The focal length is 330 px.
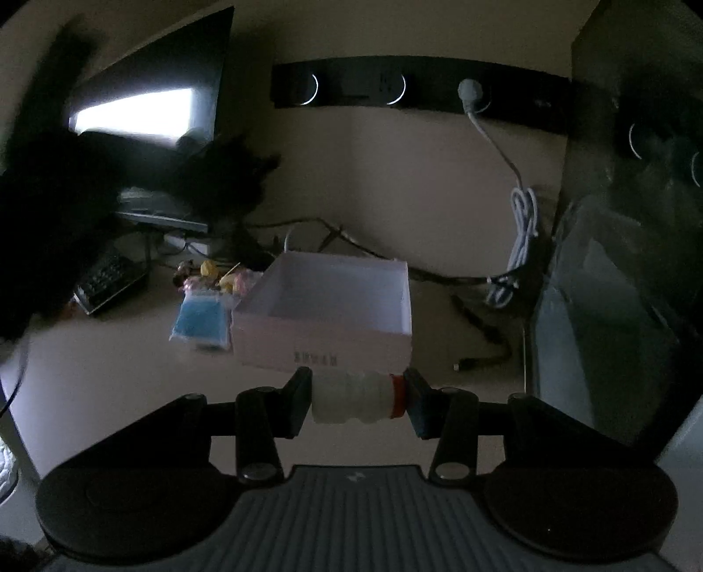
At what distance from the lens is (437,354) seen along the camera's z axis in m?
0.397

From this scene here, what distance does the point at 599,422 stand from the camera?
0.142m

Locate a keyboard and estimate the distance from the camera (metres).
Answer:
(110, 282), 0.434 metres

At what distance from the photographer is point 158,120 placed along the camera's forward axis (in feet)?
1.559

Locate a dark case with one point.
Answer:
[615,308]

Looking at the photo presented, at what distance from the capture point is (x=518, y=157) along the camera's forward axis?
0.392 meters

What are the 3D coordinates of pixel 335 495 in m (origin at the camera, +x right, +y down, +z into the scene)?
(-0.004, 0.034, 0.050)

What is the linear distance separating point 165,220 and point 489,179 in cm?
57.5

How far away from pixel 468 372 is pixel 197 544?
1.215 feet

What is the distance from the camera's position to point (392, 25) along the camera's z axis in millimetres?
369

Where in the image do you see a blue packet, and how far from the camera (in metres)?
(200, 324), 0.367 metres

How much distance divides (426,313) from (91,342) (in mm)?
504

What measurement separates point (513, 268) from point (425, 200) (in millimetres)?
167

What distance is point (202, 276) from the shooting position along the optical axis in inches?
18.58

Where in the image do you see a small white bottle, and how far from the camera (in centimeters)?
(352, 398), 11.4 centimeters

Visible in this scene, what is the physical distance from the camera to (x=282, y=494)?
0.162 ft

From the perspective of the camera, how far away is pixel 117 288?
0.436 metres

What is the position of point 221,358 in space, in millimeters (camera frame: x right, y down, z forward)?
(-165, 70, 364)

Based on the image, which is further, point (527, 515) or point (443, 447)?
point (443, 447)

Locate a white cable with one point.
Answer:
(521, 229)

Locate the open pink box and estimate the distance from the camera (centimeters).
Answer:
[325,348], 33.0 centimeters

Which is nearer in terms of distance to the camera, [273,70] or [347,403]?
[347,403]

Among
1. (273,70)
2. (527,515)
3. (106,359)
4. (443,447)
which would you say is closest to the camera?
(527,515)
